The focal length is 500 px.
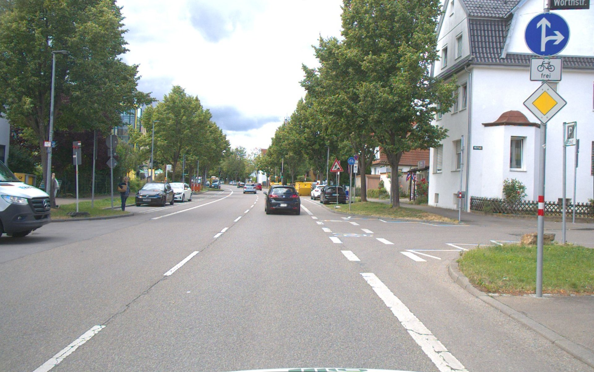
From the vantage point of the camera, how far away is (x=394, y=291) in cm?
730

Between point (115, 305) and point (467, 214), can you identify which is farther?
point (467, 214)

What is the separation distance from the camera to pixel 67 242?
12677mm

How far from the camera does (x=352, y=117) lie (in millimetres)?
26084

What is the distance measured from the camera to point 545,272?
8391 mm

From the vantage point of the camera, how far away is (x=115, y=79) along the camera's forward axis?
69.9 ft

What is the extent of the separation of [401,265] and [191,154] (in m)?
54.0

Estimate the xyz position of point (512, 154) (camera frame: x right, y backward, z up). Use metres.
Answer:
(11.20, -26.56, 1.44)

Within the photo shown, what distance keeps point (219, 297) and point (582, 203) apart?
84.3 feet

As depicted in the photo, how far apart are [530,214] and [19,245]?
21408 millimetres

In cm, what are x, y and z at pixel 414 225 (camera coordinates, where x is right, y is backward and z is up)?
(447, -1990, -162)

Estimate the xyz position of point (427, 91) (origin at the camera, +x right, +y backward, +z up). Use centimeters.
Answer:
(686, -2731, 476)

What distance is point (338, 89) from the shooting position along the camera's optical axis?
26.5m

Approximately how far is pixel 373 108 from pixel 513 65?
828 centimetres

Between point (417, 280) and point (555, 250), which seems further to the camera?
point (555, 250)

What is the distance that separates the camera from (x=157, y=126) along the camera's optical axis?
155 ft

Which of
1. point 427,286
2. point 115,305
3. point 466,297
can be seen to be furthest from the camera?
point 427,286

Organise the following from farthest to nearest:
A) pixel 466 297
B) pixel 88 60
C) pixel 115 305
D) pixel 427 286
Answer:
1. pixel 88 60
2. pixel 427 286
3. pixel 466 297
4. pixel 115 305

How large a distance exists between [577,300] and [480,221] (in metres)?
16.4

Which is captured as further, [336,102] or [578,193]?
[578,193]

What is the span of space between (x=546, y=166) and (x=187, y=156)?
141ft

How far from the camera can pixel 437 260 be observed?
34.5 feet

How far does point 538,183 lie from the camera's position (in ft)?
87.1
